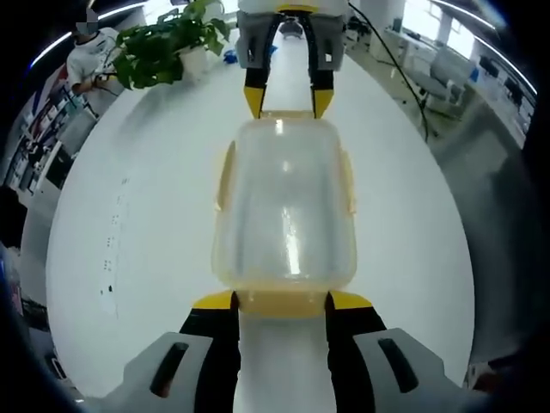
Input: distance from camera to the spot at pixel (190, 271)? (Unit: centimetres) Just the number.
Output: 19.1
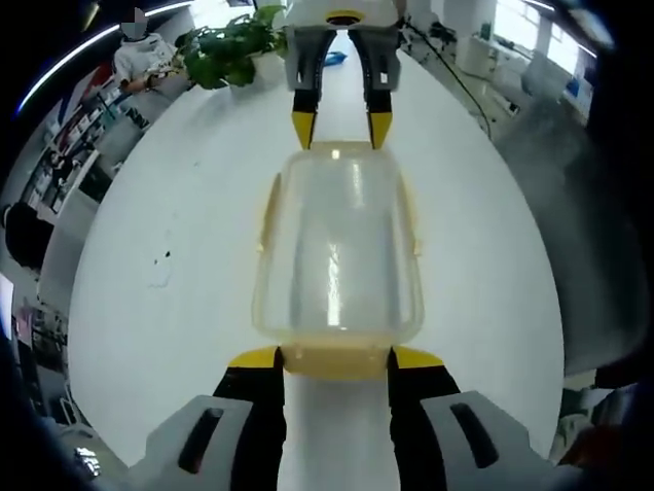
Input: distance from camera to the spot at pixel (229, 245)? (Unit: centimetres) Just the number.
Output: 27.6
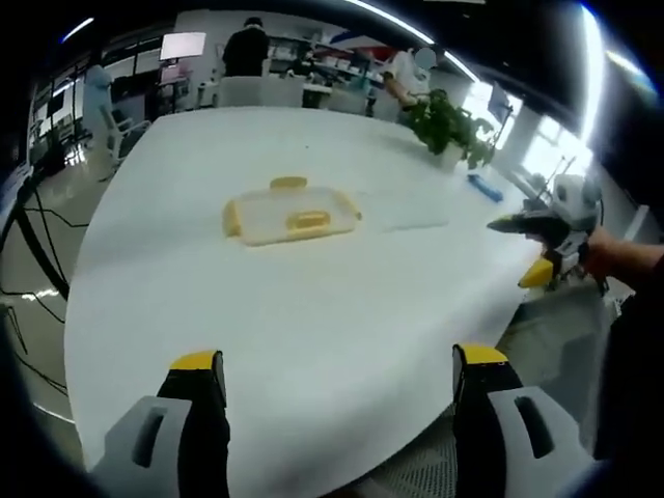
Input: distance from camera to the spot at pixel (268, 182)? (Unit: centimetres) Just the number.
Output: 37.2
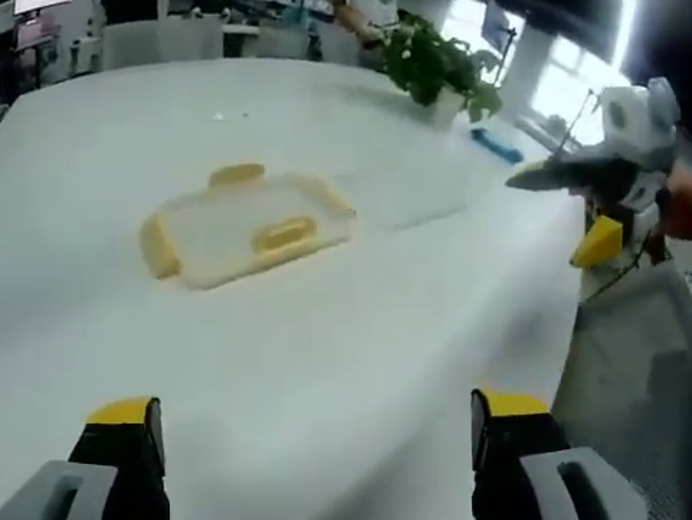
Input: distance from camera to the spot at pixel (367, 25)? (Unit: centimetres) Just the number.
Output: 123.1
